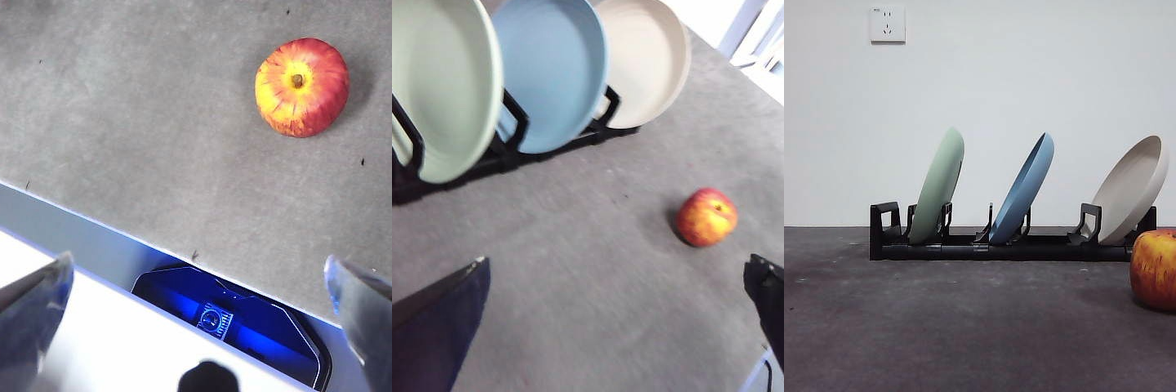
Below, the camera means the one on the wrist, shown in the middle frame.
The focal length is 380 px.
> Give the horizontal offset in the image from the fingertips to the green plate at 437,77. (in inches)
7.6 inches to the left
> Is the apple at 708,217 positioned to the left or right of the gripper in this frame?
right
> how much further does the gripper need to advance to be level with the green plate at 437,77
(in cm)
30.5 centimetres
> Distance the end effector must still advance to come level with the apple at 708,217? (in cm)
31.6 centimetres
